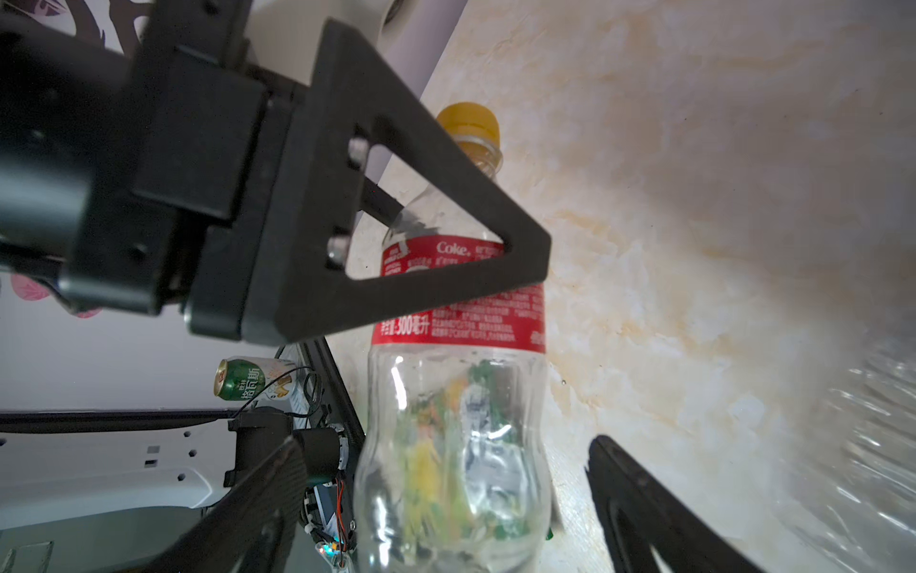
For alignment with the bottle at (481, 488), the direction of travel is right.
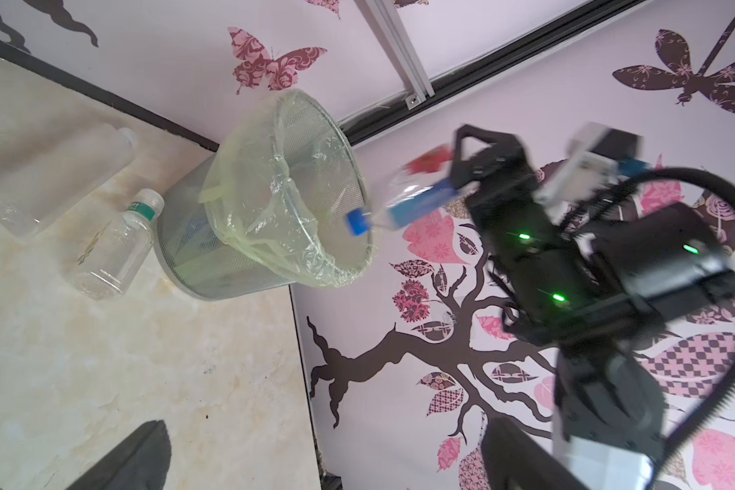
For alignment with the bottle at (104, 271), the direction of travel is left.
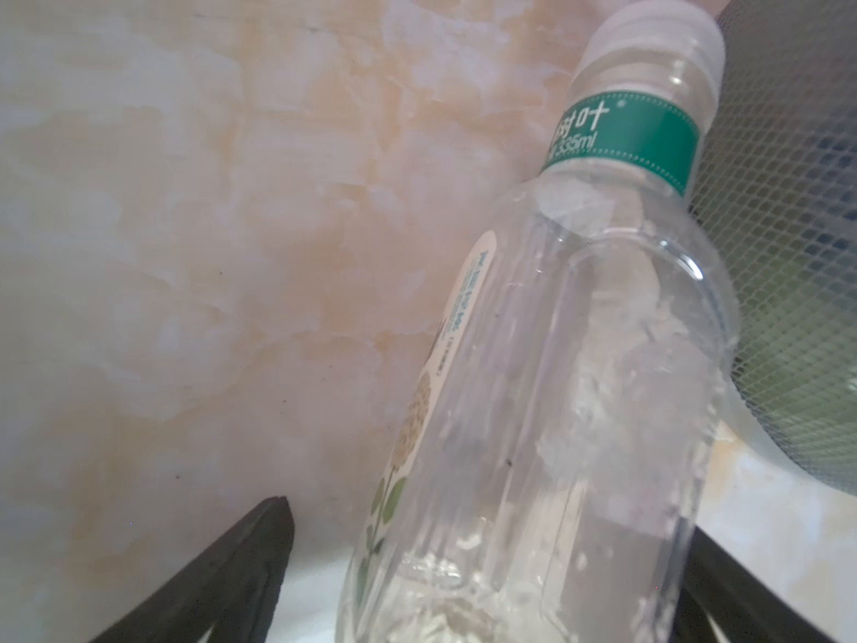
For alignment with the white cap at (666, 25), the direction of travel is right.
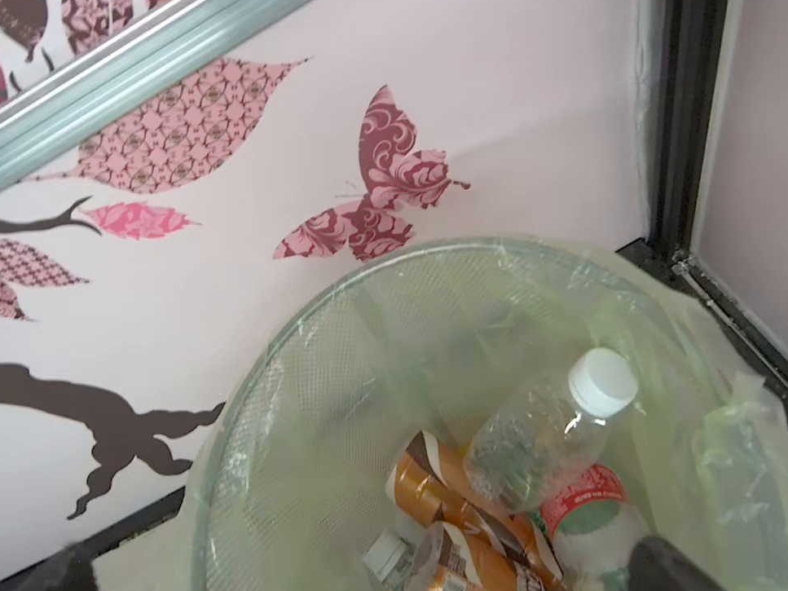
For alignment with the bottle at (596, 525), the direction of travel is right.
